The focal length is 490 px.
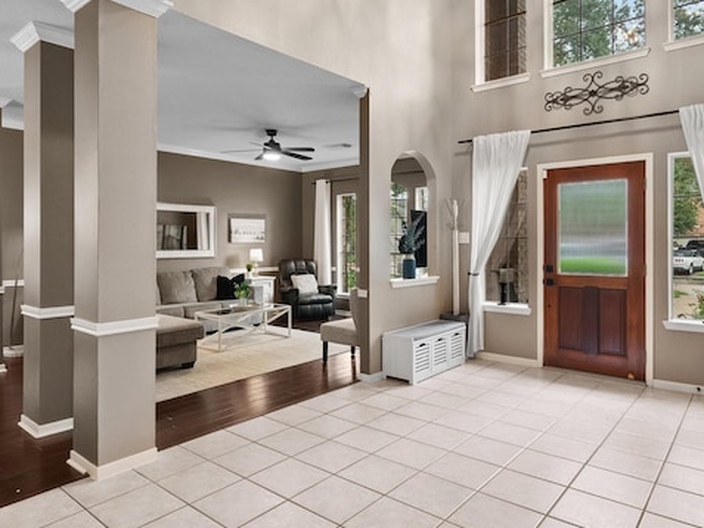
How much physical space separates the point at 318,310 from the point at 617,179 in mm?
5207

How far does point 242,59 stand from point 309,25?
643 mm

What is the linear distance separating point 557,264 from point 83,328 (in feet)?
14.6

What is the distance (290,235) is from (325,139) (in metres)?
2.92

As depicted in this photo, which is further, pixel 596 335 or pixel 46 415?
pixel 596 335

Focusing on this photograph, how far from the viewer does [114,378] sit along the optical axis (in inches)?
113

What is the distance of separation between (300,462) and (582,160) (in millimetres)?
3997

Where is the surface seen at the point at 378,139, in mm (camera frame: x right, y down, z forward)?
(260, -1237, 4824)

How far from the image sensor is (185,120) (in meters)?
6.05

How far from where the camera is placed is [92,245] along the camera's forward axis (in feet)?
9.28

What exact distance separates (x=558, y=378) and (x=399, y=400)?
1790 mm

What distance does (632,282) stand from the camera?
15.5 ft

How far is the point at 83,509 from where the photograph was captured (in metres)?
2.49

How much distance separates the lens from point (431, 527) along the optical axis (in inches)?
93.6

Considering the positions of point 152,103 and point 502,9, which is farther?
point 502,9

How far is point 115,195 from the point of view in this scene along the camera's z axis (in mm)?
2839

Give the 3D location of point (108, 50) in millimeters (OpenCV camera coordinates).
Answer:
(-1414, -1238, 2785)

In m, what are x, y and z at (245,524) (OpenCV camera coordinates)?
(-0.52, 1.26, 2.38)

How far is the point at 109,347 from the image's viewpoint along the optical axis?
2854 mm

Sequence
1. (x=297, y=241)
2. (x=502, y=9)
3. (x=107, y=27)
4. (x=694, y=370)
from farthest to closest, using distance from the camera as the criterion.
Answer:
1. (x=297, y=241)
2. (x=502, y=9)
3. (x=694, y=370)
4. (x=107, y=27)

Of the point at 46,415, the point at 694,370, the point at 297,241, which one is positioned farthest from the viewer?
the point at 297,241

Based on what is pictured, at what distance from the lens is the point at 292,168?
32.0ft

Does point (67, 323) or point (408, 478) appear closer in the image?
point (408, 478)
